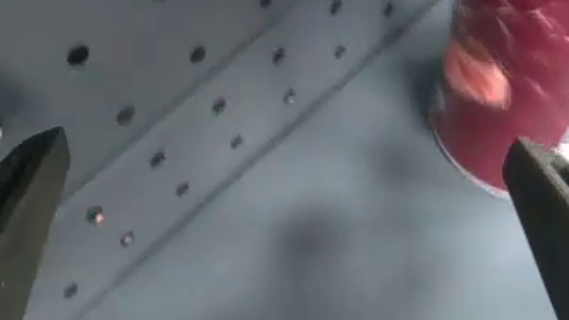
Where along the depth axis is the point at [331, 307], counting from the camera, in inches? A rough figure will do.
7in
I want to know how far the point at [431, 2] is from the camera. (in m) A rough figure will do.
0.22m
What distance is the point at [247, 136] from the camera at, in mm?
194mm
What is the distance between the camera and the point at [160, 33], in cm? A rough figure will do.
14cm
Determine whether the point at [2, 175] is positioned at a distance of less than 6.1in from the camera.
yes
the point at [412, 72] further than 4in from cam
yes
